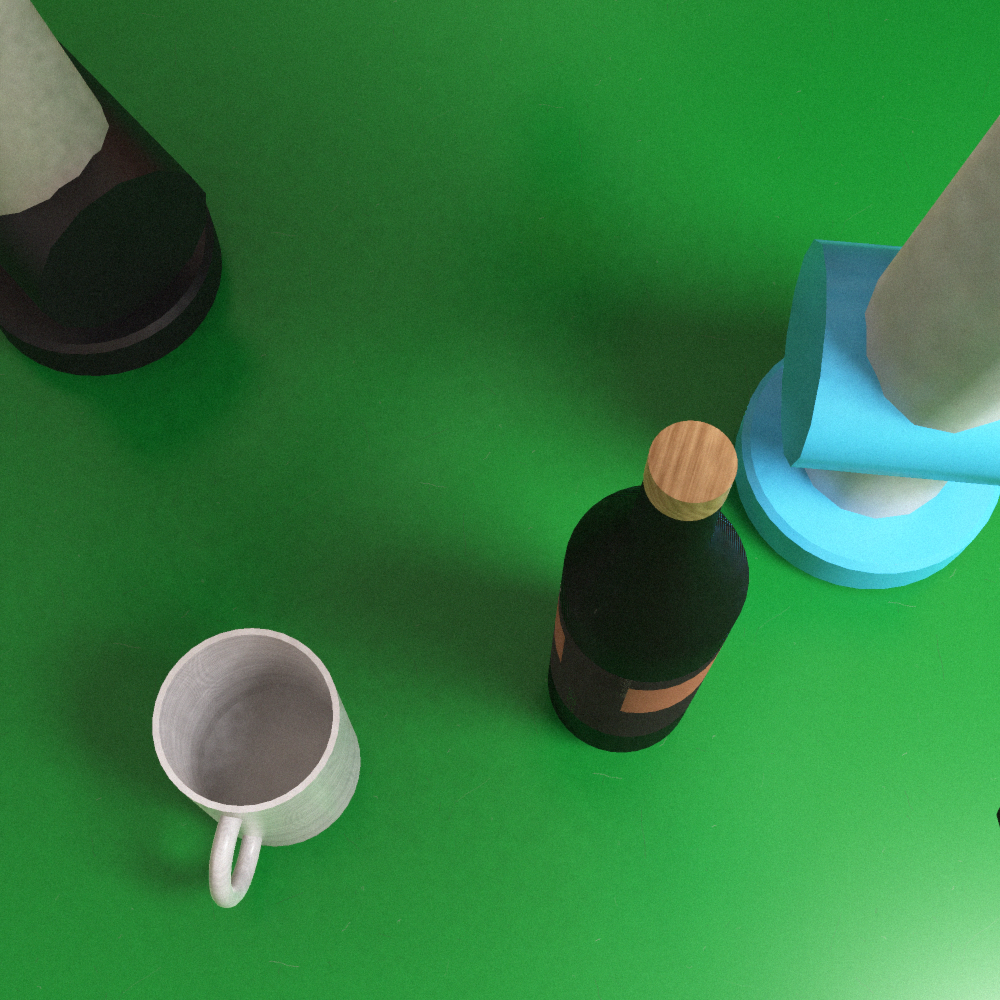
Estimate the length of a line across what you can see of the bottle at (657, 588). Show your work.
Real size ≈ 7.3 cm
Endpoints: (569, 541), (730, 628)
Apparent size = sqrt((730 - 569)^2 + (628 - 541)^2) = 183 px
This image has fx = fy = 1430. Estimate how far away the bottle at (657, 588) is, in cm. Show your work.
Depth = focal length * real size / apparent size = 1430 * 7.3 / 183 = 57.0 cm
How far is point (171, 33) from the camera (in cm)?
91.0
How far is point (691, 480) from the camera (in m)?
0.475
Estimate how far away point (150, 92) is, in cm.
89.4
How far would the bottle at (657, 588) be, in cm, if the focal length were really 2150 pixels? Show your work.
Depth = focal length * real size / apparent size = 2150 * 7.3 / 183 = 85.8 cm
